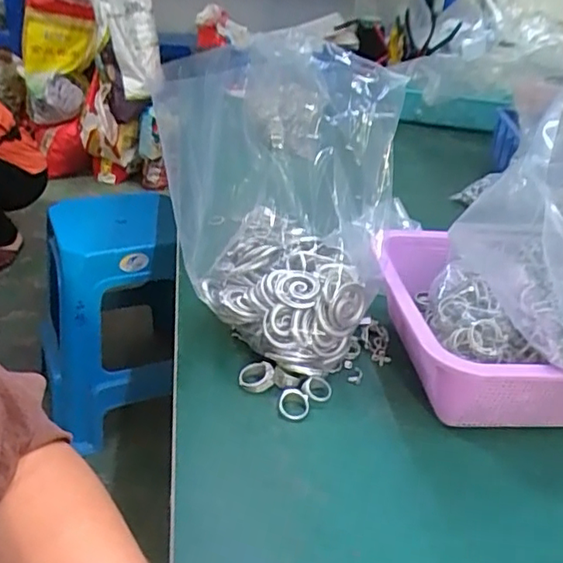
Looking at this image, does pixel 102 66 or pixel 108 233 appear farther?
pixel 102 66

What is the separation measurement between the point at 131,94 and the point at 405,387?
2059 millimetres

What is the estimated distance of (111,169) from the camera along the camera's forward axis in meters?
2.490

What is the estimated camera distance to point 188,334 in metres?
0.514

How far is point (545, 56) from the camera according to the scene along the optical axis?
4.438 ft

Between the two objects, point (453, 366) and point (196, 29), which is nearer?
point (453, 366)

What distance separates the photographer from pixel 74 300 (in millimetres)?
1177

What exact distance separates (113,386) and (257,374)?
2.855 feet

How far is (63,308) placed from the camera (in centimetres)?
119.9

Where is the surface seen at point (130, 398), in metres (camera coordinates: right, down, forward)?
(-0.320, 0.248, 1.248)

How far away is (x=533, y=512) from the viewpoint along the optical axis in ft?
1.285

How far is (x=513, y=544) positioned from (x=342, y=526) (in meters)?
0.110

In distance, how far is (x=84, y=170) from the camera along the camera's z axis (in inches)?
98.55

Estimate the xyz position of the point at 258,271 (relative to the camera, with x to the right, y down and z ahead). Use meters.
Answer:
(-0.020, -0.009, 0.517)

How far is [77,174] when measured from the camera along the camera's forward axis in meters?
2.502

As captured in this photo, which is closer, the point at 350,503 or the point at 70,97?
the point at 350,503

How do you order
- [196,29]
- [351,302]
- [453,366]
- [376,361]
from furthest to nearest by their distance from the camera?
[196,29]
[376,361]
[351,302]
[453,366]

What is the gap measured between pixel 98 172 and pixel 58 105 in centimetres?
31.0

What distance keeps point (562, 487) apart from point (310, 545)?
194 mm

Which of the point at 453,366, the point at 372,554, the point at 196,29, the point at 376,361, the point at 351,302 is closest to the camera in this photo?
the point at 372,554

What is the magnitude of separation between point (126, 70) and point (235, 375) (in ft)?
6.672

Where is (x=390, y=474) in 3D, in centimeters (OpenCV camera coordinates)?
(7.6, 13.5, 41.2)

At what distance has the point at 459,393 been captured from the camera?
412 mm
